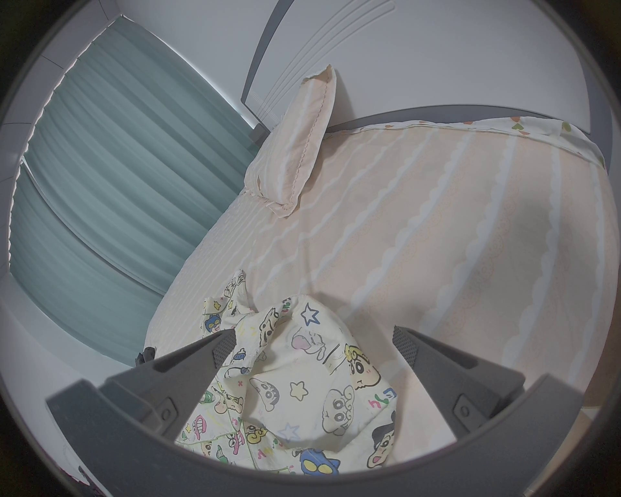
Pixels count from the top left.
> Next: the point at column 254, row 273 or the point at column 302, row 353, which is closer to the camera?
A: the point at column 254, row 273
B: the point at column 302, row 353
B
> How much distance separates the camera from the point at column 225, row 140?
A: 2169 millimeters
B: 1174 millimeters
B
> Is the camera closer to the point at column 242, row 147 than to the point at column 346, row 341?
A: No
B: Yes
A
